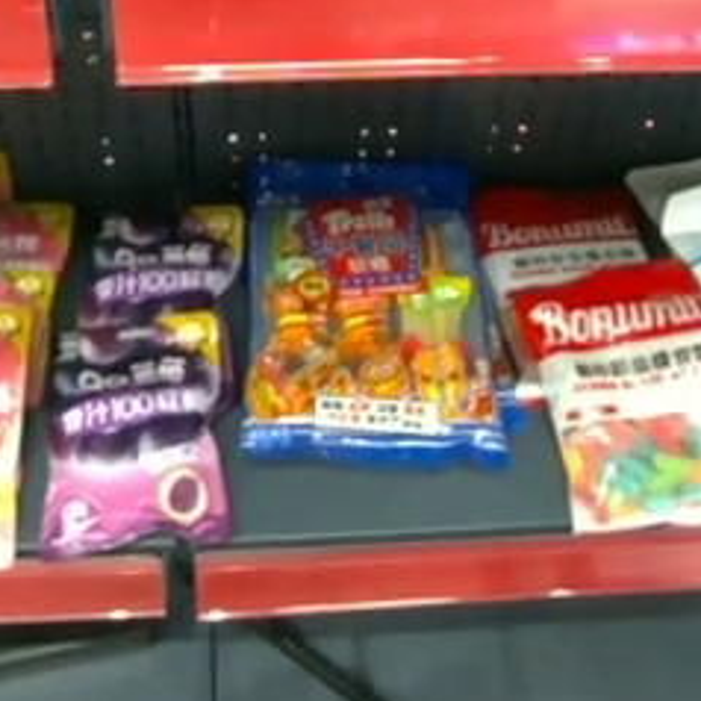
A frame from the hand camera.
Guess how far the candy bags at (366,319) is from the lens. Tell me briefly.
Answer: It's roughly 615 mm from the lens.
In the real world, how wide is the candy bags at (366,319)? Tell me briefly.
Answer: Something like 151 mm.
